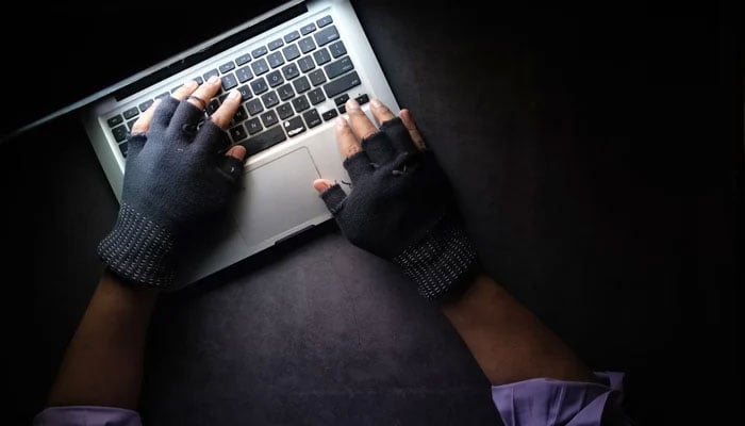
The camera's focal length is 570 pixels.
<question>How broad is the black knit glove at pixel (166, 193)?</question>
<answer>101 mm</answer>
<question>Please estimate the real-world length of the black knit glove at pixel (166, 193), taking its longest visible dimension.</question>
<answer>195 mm</answer>
<question>What's the 3D distance the laptop keyboard at pixel (275, 87) to the black knit glove at pixel (166, 193)?</question>
<answer>161 mm</answer>
<question>Can you estimate how long the laptop keyboard is?</question>
<answer>266 mm</answer>
<question>What's the distance to the laptop keyboard from the camera position?</question>
<answer>615 mm</answer>
